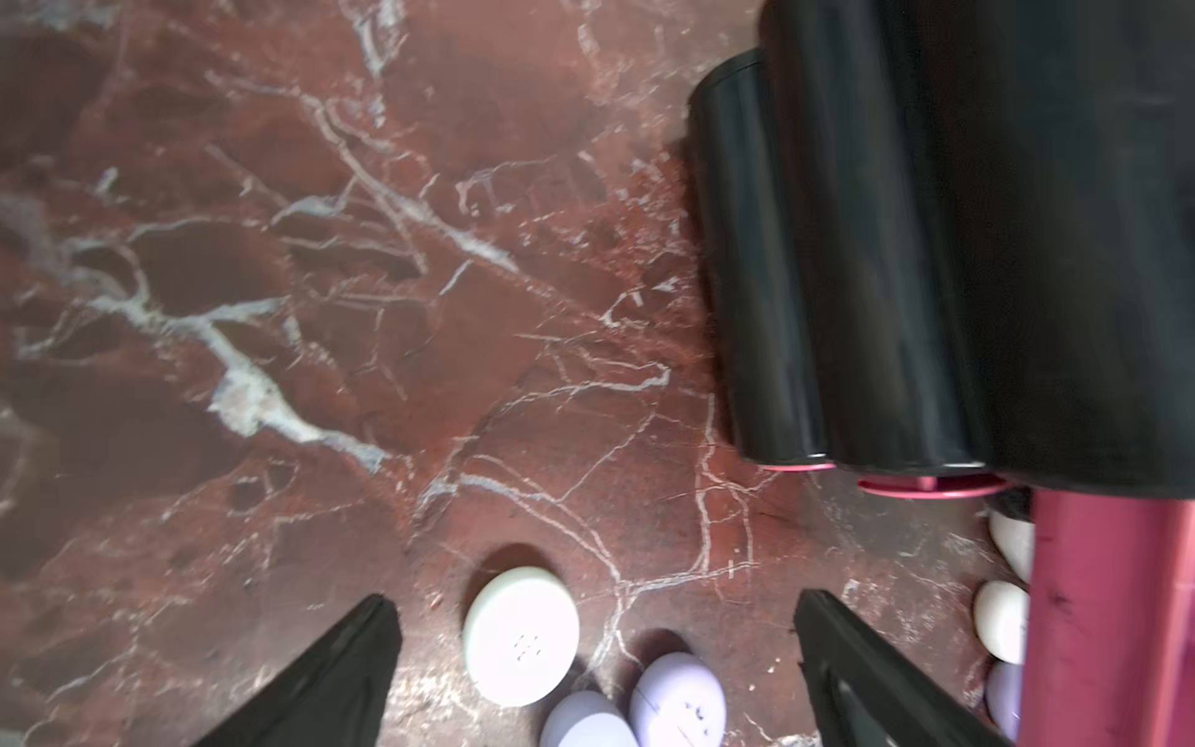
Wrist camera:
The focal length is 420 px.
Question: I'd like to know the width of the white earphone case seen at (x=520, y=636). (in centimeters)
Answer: 4.9 cm

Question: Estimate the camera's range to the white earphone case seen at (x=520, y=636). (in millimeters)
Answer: 175 mm

